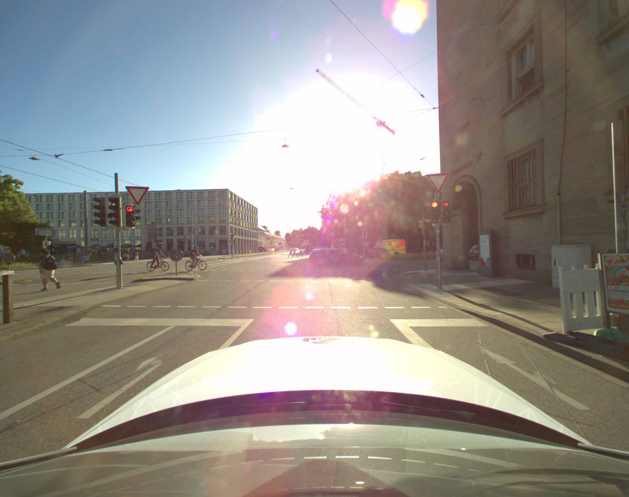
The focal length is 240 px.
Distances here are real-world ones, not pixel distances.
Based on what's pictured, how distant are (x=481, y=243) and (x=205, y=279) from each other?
42.6 feet

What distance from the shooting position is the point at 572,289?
3.67 metres

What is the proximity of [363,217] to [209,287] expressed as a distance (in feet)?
122

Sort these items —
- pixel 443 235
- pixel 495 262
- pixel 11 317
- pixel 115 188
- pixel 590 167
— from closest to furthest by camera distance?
1. pixel 11 317
2. pixel 590 167
3. pixel 115 188
4. pixel 495 262
5. pixel 443 235

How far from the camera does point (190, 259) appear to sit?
17.4m

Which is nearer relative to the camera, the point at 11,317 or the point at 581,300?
the point at 581,300

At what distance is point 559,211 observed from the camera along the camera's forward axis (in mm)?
7313

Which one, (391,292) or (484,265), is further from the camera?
(484,265)

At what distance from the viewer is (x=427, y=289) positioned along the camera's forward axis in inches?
337

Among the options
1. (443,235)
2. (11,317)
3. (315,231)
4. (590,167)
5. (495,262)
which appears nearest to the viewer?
(11,317)

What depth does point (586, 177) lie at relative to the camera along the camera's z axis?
655 centimetres

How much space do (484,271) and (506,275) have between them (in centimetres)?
84

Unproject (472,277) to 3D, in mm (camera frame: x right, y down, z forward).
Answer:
(6537, 1292, 10033)

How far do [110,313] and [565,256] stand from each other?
12475 millimetres

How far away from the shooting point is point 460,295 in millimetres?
7277

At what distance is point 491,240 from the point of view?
9.79 m

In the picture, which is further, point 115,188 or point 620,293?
point 115,188

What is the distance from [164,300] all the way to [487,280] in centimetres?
1136

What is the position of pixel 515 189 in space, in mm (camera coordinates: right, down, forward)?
(7525, -2176, 9017)

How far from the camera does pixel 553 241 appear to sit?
24.8 ft

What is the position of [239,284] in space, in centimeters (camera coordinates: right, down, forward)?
(-349, 162, 1030)

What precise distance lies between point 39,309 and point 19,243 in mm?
51572

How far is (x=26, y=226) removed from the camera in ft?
126
